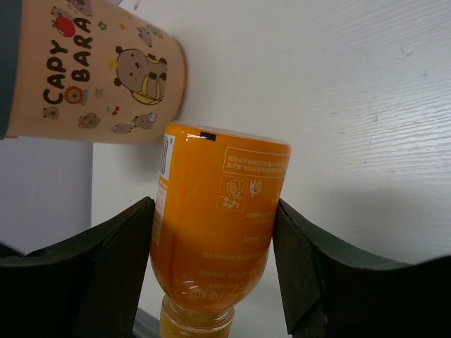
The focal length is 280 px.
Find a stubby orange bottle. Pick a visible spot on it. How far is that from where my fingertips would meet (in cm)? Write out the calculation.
Where the fingertips would meet: pixel (213, 203), depth ≈ 14.9 cm
Stubby orange bottle: pixel (223, 176), depth ≈ 11.2 cm
Forward = object depth − fingertip depth = 11.2 − 14.9 = -3.7 cm
Right of the fingertips ≈ 0.5 cm
Down from the fingertips ≈ -1.5 cm
Total distance = √(forward² + right² + down²) = √((-3.7)² + 0.5² + (-1.5)²) = 4.0 cm
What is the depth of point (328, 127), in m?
0.267
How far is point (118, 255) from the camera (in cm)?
9.6
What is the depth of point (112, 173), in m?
0.654
